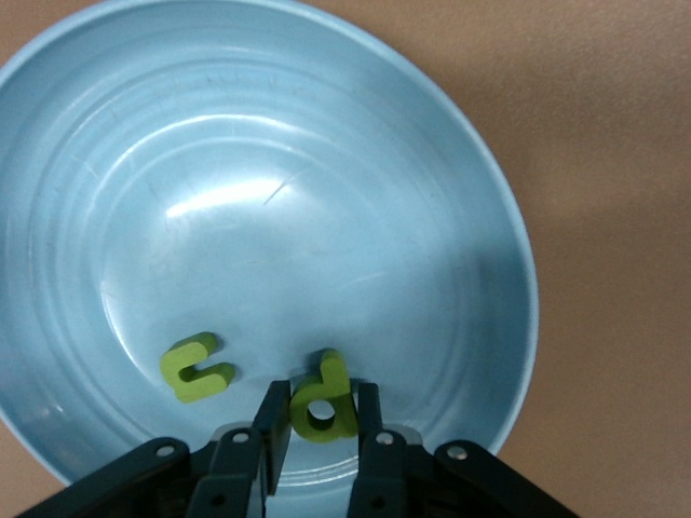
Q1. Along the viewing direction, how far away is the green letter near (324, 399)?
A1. 0.151 m

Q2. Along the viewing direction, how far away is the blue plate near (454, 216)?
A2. 0.133 m

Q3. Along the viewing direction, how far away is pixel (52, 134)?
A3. 0.140 m

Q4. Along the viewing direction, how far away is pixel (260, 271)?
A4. 0.153 m

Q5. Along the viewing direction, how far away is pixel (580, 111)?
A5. 0.130 m

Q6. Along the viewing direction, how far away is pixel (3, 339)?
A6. 0.159 m

